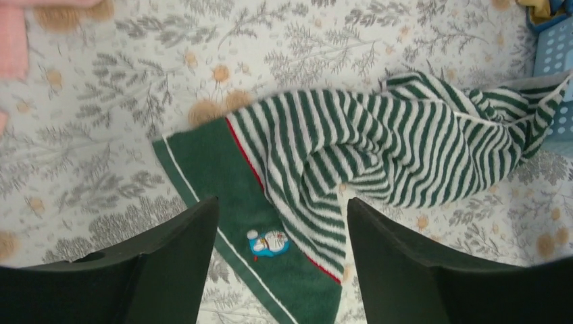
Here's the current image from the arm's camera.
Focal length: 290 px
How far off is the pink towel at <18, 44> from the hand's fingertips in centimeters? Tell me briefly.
33.2 cm, roughly.
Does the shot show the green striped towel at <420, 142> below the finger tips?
No.
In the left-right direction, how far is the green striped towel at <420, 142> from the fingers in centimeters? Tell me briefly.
17.4 cm to the right or so.
